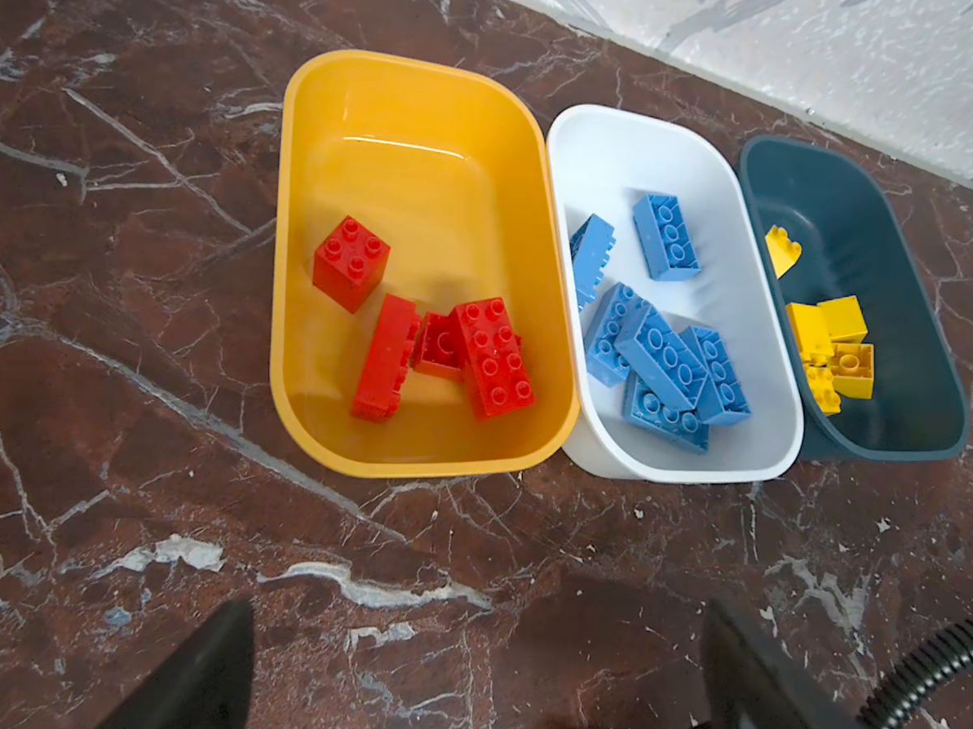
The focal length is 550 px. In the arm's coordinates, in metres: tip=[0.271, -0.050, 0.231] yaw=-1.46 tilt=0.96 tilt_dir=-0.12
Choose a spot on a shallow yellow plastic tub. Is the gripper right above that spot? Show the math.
Shallow yellow plastic tub: at (412, 147)
Spot straight below the gripper: (336, 621)
Error right in the image ≈ 0.023 m
Error up in the image ≈ 0.289 m
Image right, in the arm's axes = (cos(yaw), sin(yaw)) = (cos(-1.46), sin(-1.46)) = (0.111, -0.994)
Image up, in the arm's axes = (-sin(yaw), cos(yaw)) = (0.994, 0.111)
Move = error right × image right + error up × image up = 0.023 × (0.111, -0.994) + 0.289 × (0.994, 0.111) = (0.290, 0.009) m
Target = tip + move = (0.271, -0.050) + (0.290, 0.009) = (0.561, -0.041) m
Length of the move = √(0.290² + 0.009²) = 0.290 m
Lined up (within 0.02 m)? 0.290 ≥ 0.02, so no
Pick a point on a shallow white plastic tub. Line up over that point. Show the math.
Shallow white plastic tub: at (619, 153)
Spot straight below the gripper: (336, 621)
Error right in the image ≈ 0.180 m
Error up in the image ≈ 0.301 m
Image right, in the arm's axes = (cos(yaw), sin(yaw)) = (cos(-1.46), sin(-1.46)) = (0.111, -0.994)
Image up, in the arm's axes = (-sin(yaw), cos(yaw)) = (0.994, 0.111)
Move = error right × image right + error up × image up = 0.180 × (0.111, -0.994) + 0.301 × (0.994, 0.111) = (0.319, -0.146) m
Target = tip + move = (0.271, -0.050) + (0.319, -0.146) = (0.590, -0.196) m
Length of the move = √(0.319² + (-0.146)²) = 0.351 m
Lined up before the move (within 0.02 m)? 0.351 ≥ 0.02, so no
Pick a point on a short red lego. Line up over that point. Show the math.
Short red lego: at (352, 255)
Spot straight below the gripper: (336, 621)
Error right in the image ≈ -0.014 m (measured in the arm's xy plane; from this camera angle, the point appears right of the landing spot)
Error up in the image ≈ 0.177 m
Image right, in the arm's axes = (cos(yaw), sin(yaw)) = (cos(-1.46), sin(-1.46)) = (0.111, -0.994)
Image up, in the arm's axes = (-sin(yaw), cos(yaw)) = (0.994, 0.111)
Move = error right × image right + error up × image up = -0.014 × (0.111, -0.994) + 0.177 × (0.994, 0.111) = (0.174, 0.034) m
Target = tip + move = (0.271, -0.050) + (0.174, 0.034) = (0.445, -0.016) m
Length of the move = √(0.174² + 0.034²) = 0.177 m
Lined up before the move (within 0.02 m)? 0.177 ≥ 0.02, so no
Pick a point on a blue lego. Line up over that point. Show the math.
Blue lego: at (656, 211)
Spot straight below the gripper: (336, 621)
Error right in the image ≈ 0.218 m
Error up in the image ≈ 0.268 m
Image right, in the arm's axes = (cos(yaw), sin(yaw)) = (cos(-1.46), sin(-1.46)) = (0.111, -0.994)
Image up, in the arm's axes = (-sin(yaw), cos(yaw)) = (0.994, 0.111)
Move = error right × image right + error up × image up = 0.218 × (0.111, -0.994) + 0.268 × (0.994, 0.111) = (0.291, -0.187) m
Target = tip + move = (0.271, -0.050) + (0.291, -0.187) = (0.562, -0.237) m
Length of the move = √(0.291² + (-0.187)²) = 0.346 m
Lined up before the move (within 0.02 m)? 0.346 ≥ 0.02, so no
